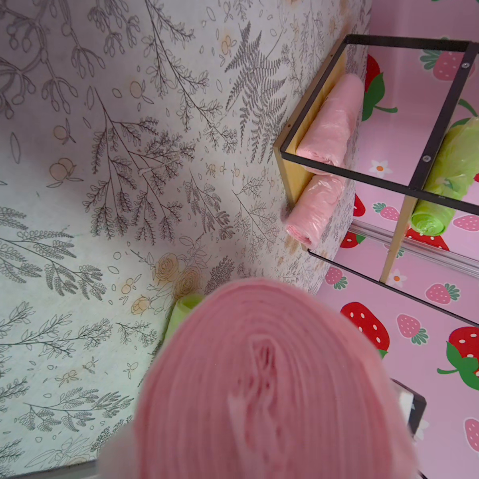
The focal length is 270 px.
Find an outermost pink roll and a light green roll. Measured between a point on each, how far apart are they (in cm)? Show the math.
Outermost pink roll: at (307, 222), depth ≈ 40.2 cm
Light green roll: at (466, 145), depth ≈ 33.2 cm
Gap across the image ≈ 20.5 cm
Depth gap = 40.2 - 33.2 = 7.0 cm
Distance = √(gap across the image² + depth gap²) = √(20.5² + 7.0²) = 21.7 cm
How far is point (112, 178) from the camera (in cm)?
18.1
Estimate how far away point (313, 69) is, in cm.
35.2
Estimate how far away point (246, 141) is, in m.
0.29
